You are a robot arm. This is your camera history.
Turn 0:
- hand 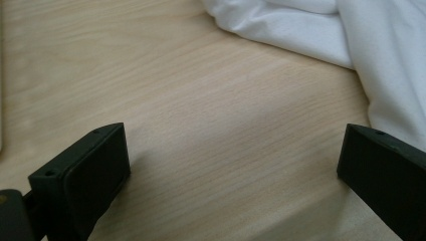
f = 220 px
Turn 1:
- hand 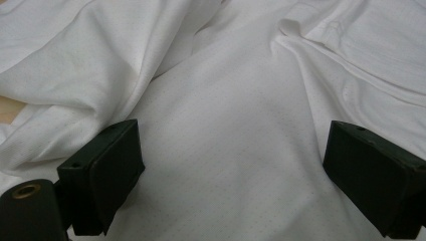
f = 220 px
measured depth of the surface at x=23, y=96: 0.114 m
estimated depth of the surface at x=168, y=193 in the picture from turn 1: 0.096 m
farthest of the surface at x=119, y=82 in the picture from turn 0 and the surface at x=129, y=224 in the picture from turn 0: The surface at x=119, y=82 in the picture from turn 0
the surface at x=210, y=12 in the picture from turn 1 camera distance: 0.153 m
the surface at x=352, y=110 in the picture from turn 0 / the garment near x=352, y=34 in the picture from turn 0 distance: 0.053 m
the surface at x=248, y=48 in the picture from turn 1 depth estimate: 0.140 m
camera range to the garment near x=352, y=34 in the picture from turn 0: 0.146 m
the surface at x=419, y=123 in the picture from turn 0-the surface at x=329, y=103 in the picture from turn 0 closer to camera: The surface at x=419, y=123 in the picture from turn 0
